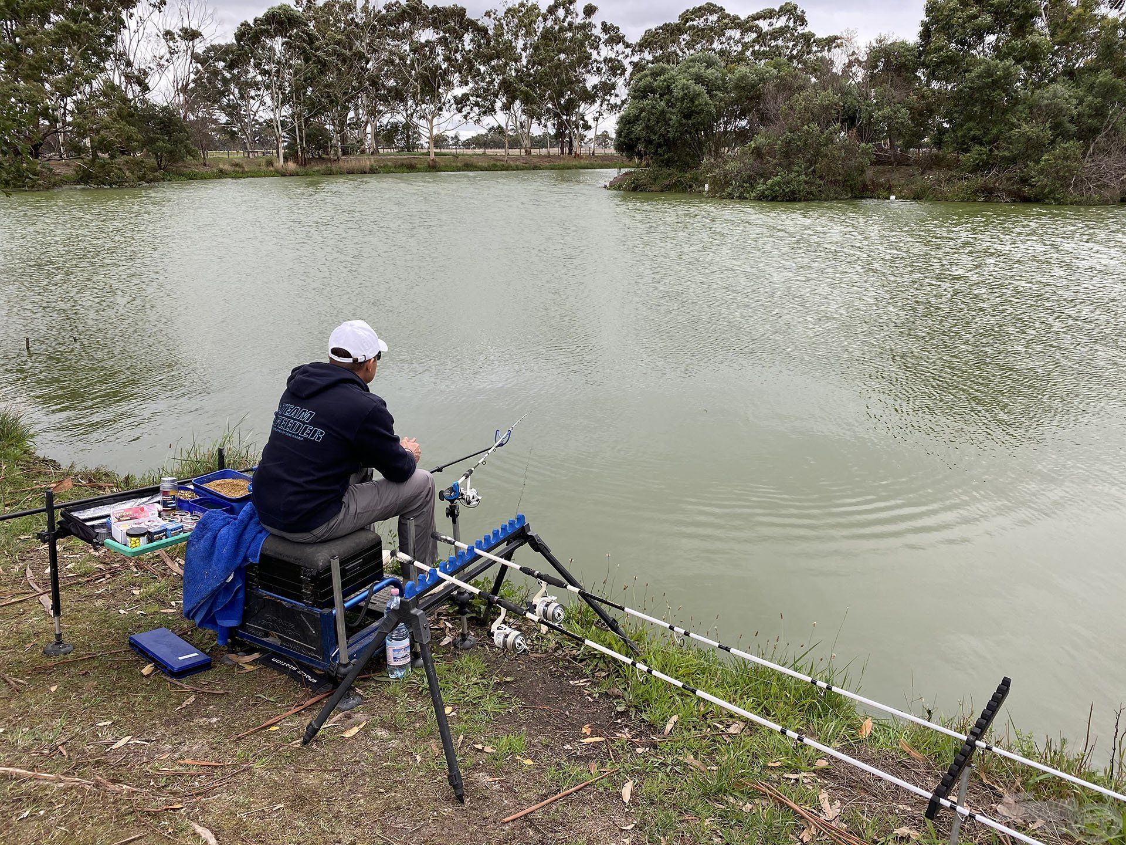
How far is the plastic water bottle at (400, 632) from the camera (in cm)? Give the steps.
Edge pixels: (397, 595), (398, 679)
Real span ≈ 35.1 cm
Span in pixels = √((398 − 397)² + (679 − 595)²) = 84 px
Focal length ≈ 720 px
Depth = focal length × real span / span in pixels = 720 × 35.1 / 84 = 300.9 cm
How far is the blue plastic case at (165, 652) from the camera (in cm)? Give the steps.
Edge pixels: (128, 638), (210, 666)
Real span ≈ 38.2 cm
Span in pixels = √((210 − 128)² + (666 − 638)²) = 87 px
Depth = focal length × real span / span in pixels = 720 × 38.2 / 87 = 316.1 cm
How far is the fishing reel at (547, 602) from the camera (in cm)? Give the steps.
Edge pixels: (537, 592), (560, 622)
Real span ≈ 16.7 cm
Span in pixels = √((560 − 537)² + (622 − 592)²) = 38 px
Depth = focal length × real span / span in pixels = 720 × 16.7 / 38 = 316.4 cm
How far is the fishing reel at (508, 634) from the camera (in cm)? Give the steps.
Edge pixels: (501, 609), (528, 648)
Real span ≈ 20.9 cm
Span in pixels = √((528 − 501)² + (648 − 609)²) = 47 px
Depth = focal length × real span / span in pixels = 720 × 20.9 / 47 = 320.2 cm
